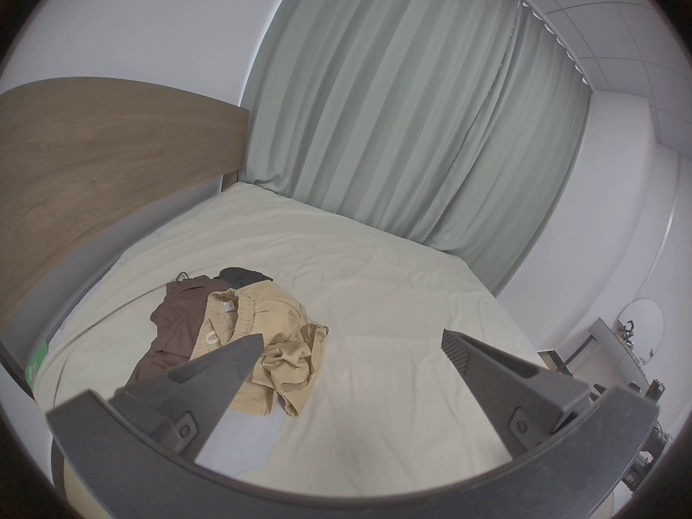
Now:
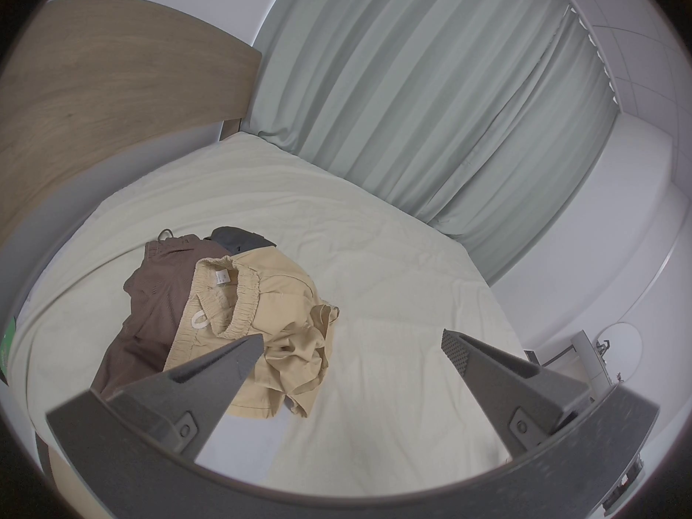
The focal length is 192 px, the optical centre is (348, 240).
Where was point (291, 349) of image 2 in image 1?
[280, 355]
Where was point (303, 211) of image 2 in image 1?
[297, 248]
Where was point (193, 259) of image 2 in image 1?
[206, 293]
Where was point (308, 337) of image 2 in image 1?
[295, 347]
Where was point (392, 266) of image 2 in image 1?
[383, 287]
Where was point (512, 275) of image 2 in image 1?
[519, 279]
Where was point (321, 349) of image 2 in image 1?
[308, 357]
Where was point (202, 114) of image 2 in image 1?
[203, 172]
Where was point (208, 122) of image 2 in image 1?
[209, 178]
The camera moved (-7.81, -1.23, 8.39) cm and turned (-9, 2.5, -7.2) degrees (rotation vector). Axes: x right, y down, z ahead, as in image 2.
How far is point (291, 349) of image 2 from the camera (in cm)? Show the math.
Match in image 1: (280, 355)
Lens distortion: too large to triangulate
Depth ≈ 23.9 cm
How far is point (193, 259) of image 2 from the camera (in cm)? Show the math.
Match in image 1: (206, 293)
Lens distortion: too large to triangulate
Depth ≈ 29.2 cm
